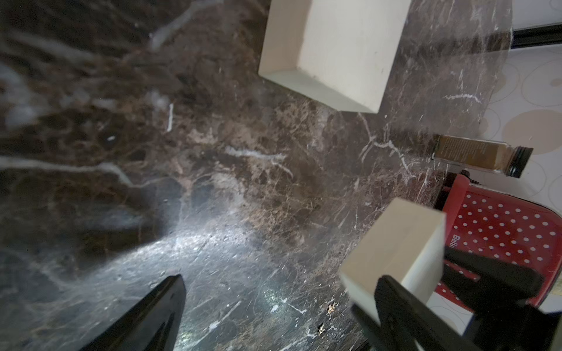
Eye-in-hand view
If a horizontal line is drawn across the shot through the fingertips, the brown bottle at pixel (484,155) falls above it.
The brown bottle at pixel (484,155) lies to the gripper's right.
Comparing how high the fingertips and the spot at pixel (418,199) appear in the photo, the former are lower.
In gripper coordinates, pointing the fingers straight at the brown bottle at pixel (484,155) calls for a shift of 31 centimetres right and 2 centimetres down.
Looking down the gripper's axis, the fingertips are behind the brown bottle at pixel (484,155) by 22 centimetres.
